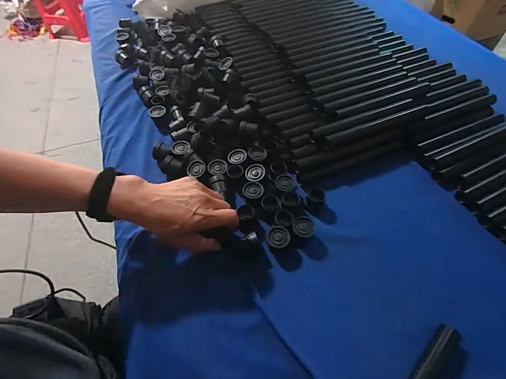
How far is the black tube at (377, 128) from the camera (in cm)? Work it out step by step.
Edge pixels: (327, 143), (427, 109)
Real size ≈ 20.0 cm
Size in the image = √((427 - 327)² + (143 - 109)²) = 106 px
Focal length ≈ 270 px
Depth = focal length · real size / size in the image = 270 · 20.0 / 106 = 50.9 cm
